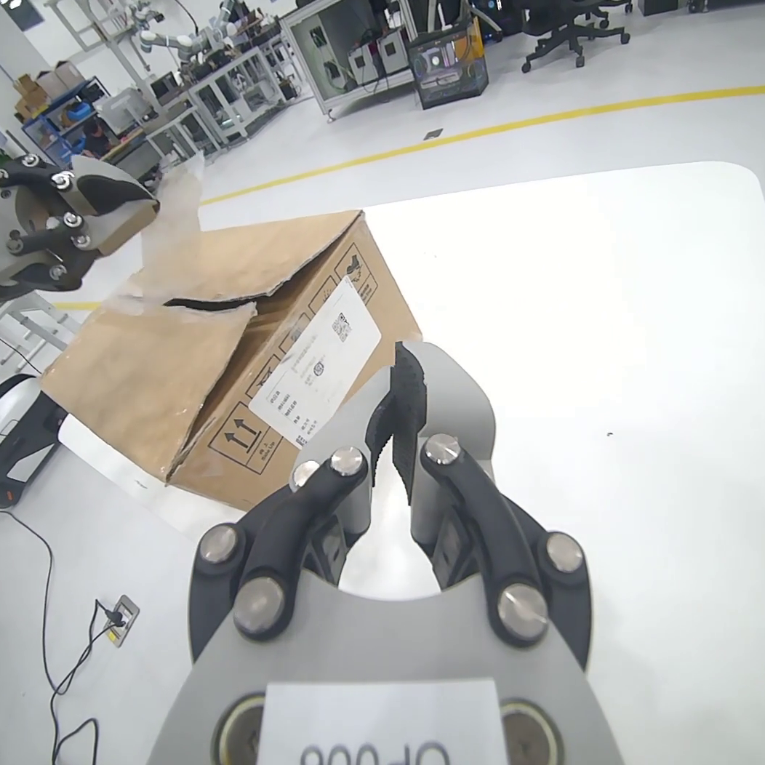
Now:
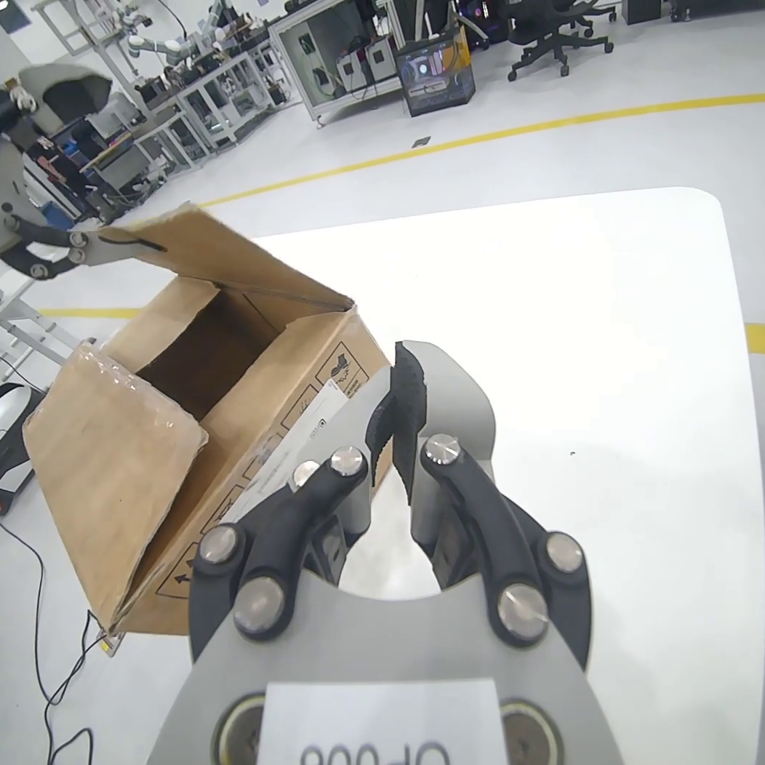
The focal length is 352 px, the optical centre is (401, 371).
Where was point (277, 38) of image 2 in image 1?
[288, 31]
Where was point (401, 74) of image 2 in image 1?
[413, 66]
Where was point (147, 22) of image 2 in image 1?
[159, 17]
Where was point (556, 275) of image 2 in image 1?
[585, 251]
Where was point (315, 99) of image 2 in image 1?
[326, 93]
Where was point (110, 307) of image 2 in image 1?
hidden
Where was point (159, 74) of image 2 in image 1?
[171, 70]
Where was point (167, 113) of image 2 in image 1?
[179, 109]
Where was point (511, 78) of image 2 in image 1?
[525, 70]
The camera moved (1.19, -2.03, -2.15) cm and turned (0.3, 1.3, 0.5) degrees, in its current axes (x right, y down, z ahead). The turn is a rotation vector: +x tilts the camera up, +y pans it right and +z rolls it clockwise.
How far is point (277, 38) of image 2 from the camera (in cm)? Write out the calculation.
In image 1: (288, 31)
Lens distortion: too large to triangulate
Depth ~ 280.9 cm
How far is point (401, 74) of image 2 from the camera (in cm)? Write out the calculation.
In image 1: (413, 66)
Lens distortion: too large to triangulate
Depth ~ 243.6 cm
